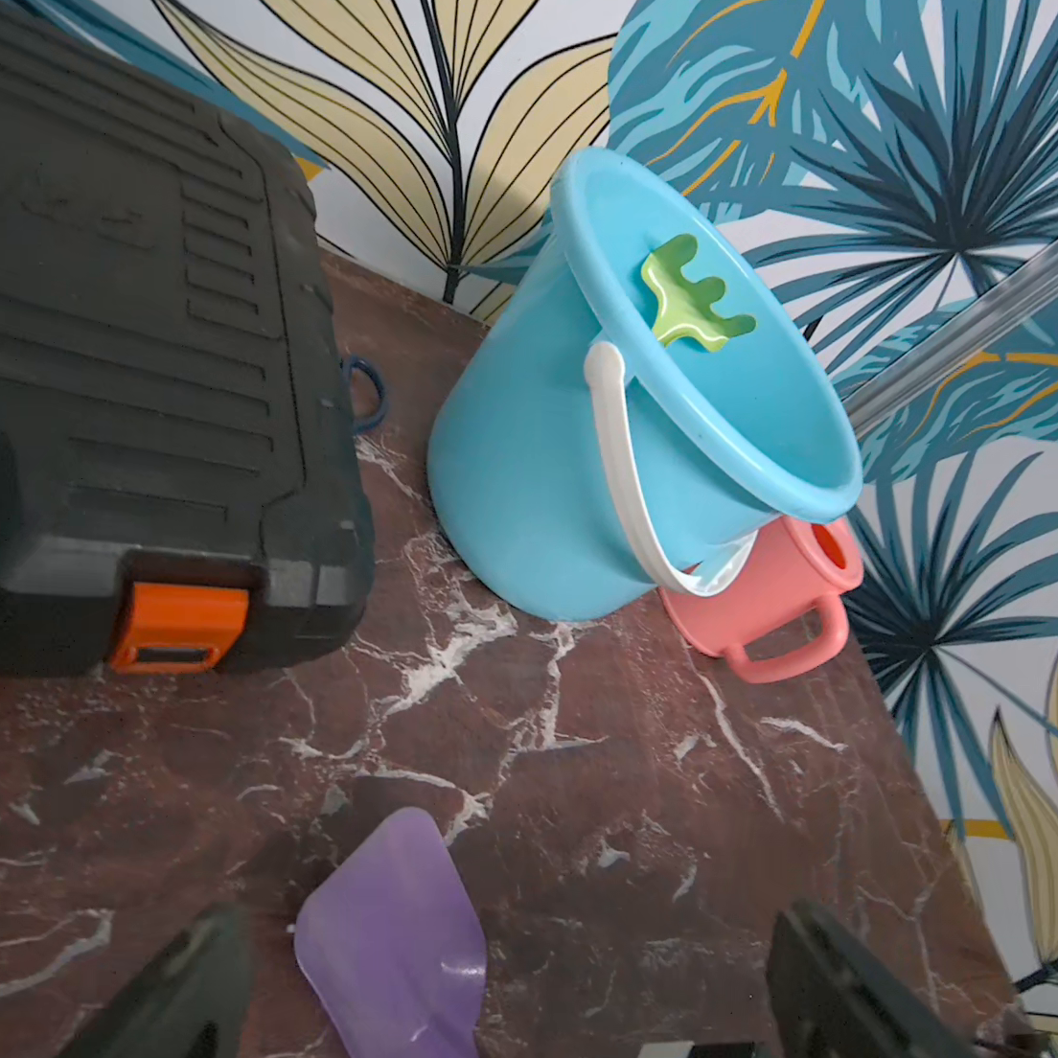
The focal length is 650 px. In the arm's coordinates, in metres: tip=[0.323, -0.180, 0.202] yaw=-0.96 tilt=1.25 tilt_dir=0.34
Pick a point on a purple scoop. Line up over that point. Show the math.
Purple scoop: at (386, 930)
Where the gripper would land: (152, 1034)
Offset right in the image ≈ 0.067 m
Offset up in the image ≈ 0.033 m
Image right, in the arm's axes = (cos(yaw), sin(yaw)) = (cos(-0.96), sin(-0.96)) = (0.574, -0.819)
Image up, in the arm's axes = (-sin(yaw), cos(yaw)) = (0.819, 0.574)
Move = offset right · image right + offset up · image up = 0.067 · (0.574, -0.819) + 0.033 · (0.819, 0.574) = (0.065, -0.036) m
Target = tip + move = (0.323, -0.180) + (0.065, -0.036) = (0.388, -0.216) m
Distance to move = √(0.065² + (-0.036)²) = 0.074 m
Lined up already (within 0.02 m)? 0.074 ≥ 0.02, so no
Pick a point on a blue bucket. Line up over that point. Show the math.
Blue bucket: at (731, 434)
Where the gripper would land: (152, 1034)
Offset right in the image ≈ 0.110 m
Offset up in the image ≈ 0.179 m
Image right, in the arm's axes = (cos(yaw), sin(yaw)) = (cos(-0.96), sin(-0.96)) = (0.574, -0.819)
Image up, in the arm's axes = (-sin(yaw), cos(yaw)) = (0.819, 0.574)
Move = offset right · image right + offset up · image up = 0.110 · (0.574, -0.819) + 0.179 · (0.819, 0.574) = (0.210, 0.013) m
Target = tip + move = (0.323, -0.180) + (0.210, 0.013) = (0.533, -0.167) m
Distance to move = √(0.210² + 0.013²) = 0.210 m
Lined up already (within 0.02 m)? 0.210 ≥ 0.02, so no
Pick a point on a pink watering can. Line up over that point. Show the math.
Pink watering can: at (801, 570)
Where the gripper would land: (152, 1034)
Offset right in the image ≈ 0.306 m
Offset up in the image ≈ 0.254 m
Image right, in the arm's axes = (cos(yaw), sin(yaw)) = (cos(-0.96), sin(-0.96)) = (0.574, -0.819)
Image up, in the arm's axes = (-sin(yaw), cos(yaw)) = (0.819, 0.574)
Move = offset right · image right + offset up · image up = 0.306 · (0.574, -0.819) + 0.254 · (0.819, 0.574) = (0.384, -0.105) m
Target = tip + move = (0.323, -0.180) + (0.384, -0.105) = (0.707, -0.285) m
Distance to move = √(0.384² + (-0.105)²) = 0.398 m
Lined up already (within 0.02 m)? 0.398 ≥ 0.02, so no
